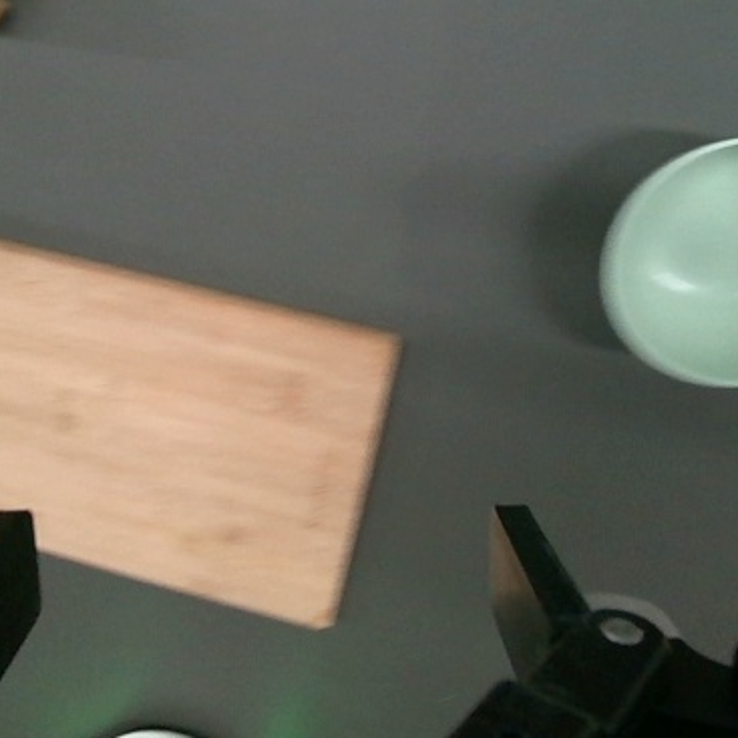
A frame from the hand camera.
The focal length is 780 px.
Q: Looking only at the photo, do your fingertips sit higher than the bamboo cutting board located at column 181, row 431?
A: no
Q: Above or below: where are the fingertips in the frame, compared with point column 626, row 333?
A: below
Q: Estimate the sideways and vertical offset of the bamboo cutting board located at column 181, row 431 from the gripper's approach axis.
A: left 0.082 metres, down 0.085 metres
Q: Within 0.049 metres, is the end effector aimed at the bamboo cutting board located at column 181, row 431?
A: no
